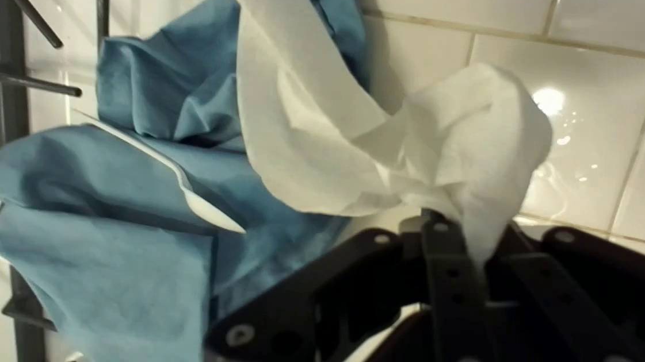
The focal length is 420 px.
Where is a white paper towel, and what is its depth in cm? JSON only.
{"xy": [446, 157], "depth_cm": 15.7}
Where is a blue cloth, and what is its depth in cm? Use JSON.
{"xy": [136, 273], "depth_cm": 25.6}
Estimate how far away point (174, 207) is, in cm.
27.1
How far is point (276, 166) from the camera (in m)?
0.165
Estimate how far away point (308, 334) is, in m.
0.087
